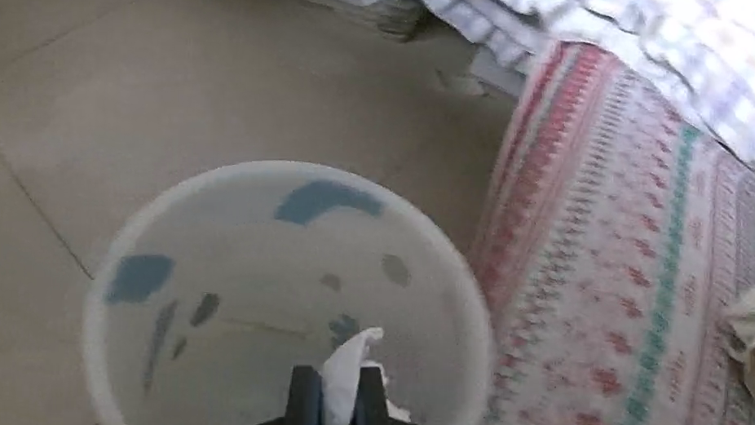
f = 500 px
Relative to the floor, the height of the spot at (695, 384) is 31 cm.
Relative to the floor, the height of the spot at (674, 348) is 31 cm.
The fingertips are 38 cm off the floor.
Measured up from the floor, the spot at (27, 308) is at 0 cm.
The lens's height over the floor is 50 cm.
